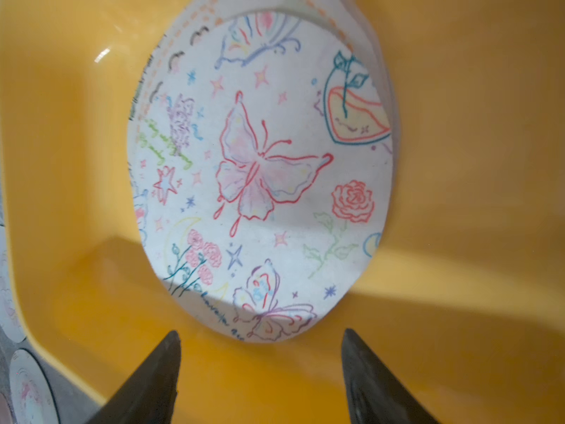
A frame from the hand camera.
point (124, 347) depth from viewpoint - 16.4 centimetres
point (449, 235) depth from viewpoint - 12.1 centimetres
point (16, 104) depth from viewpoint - 16.6 centimetres
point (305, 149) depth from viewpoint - 12.6 centimetres
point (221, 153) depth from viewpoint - 14.6 centimetres
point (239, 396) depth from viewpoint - 13.6 centimetres
